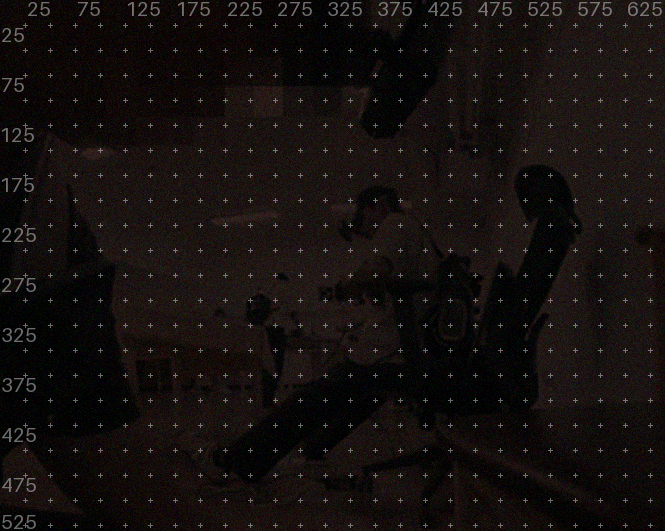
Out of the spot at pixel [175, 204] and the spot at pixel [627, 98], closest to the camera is the spot at pixel [627, 98].
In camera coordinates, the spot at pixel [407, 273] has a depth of 1.20 metres.
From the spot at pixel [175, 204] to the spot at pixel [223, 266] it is 1.28 metres.
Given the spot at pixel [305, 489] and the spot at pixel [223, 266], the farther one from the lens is the spot at pixel [223, 266].
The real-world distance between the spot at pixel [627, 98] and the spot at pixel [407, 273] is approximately 0.90 metres.
